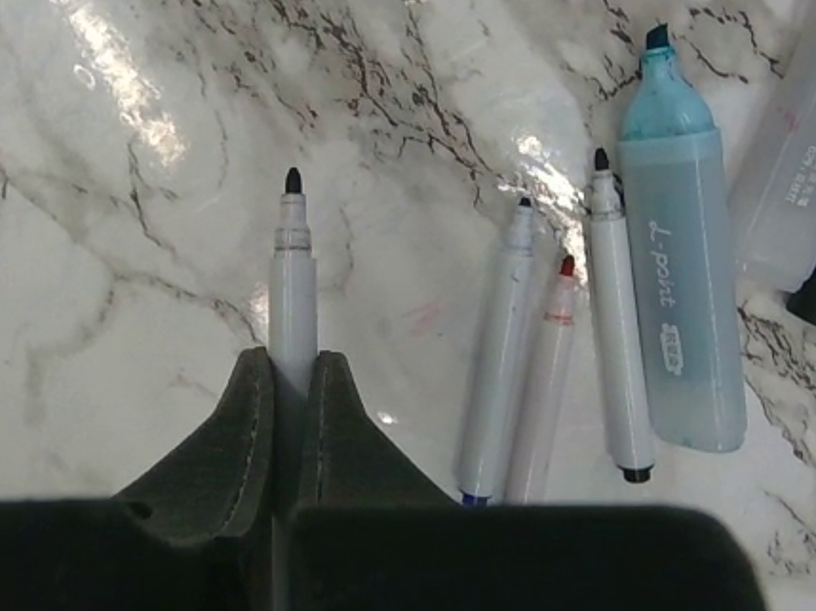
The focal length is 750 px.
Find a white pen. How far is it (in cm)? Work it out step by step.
Pixel: (628, 429)
Edge pixels: (599, 149), (635, 482)
Size in the image = sqrt((635 - 599)^2 + (482 - 149)^2) = 335 px
Real size ≈ 8.8 cm
Depth = focal length * real size / size in the image = 750 * 8.8 / 335 = 19.7 cm
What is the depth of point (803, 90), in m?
0.170
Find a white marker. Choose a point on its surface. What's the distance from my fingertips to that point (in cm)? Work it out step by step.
Where the fingertips would meet: pixel (301, 369), depth ≈ 14.9 cm
White marker: pixel (499, 379), depth ≈ 19.7 cm
Ahead = object depth - fingertip depth = 19.7 - 14.9 = 4.8 cm
Right of the fingertips ≈ 5.0 cm
Down from the fingertips ≈ 0.9 cm
Distance = sqrt(ahead^2 + right^2 + down^2) = sqrt(4.8^2 + 5.0^2 + 0.9^2) = 7.0 cm
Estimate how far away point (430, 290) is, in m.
0.201
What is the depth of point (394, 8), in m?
0.188
